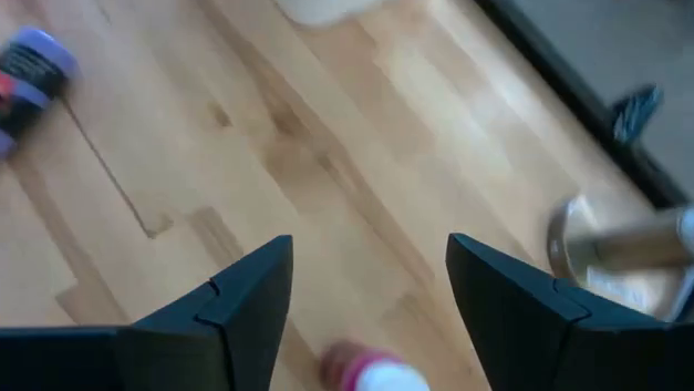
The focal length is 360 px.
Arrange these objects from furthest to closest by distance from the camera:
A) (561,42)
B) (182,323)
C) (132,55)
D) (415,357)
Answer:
(561,42) → (132,55) → (415,357) → (182,323)

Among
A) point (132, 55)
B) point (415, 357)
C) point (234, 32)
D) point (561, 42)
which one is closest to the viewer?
point (415, 357)

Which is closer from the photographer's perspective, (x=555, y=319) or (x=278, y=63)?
(x=555, y=319)

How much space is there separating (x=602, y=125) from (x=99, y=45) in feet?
1.39

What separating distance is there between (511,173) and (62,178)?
33.0cm

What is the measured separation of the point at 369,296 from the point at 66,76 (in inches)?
9.74

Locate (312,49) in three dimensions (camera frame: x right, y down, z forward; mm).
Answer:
(-29, -122, 299)

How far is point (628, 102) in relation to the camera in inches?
12.78

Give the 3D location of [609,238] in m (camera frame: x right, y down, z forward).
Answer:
(0.197, 0.032, 0.270)

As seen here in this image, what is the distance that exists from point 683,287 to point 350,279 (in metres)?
0.27

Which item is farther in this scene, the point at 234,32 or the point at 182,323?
the point at 234,32

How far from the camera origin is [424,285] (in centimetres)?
25.8

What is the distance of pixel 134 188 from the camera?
0.23 meters

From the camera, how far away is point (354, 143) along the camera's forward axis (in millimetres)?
281

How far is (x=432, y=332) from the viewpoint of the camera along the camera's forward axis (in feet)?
0.82

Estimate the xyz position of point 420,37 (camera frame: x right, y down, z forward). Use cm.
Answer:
(6.7, -14.6, 32.9)

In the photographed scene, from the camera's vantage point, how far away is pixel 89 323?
0.21 meters

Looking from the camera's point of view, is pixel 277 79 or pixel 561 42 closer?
pixel 277 79

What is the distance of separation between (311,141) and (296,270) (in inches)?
3.81

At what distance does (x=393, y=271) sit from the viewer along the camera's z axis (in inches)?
10.08

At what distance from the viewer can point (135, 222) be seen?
22.8cm

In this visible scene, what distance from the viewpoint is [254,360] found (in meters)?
0.07

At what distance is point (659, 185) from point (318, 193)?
11.94 inches
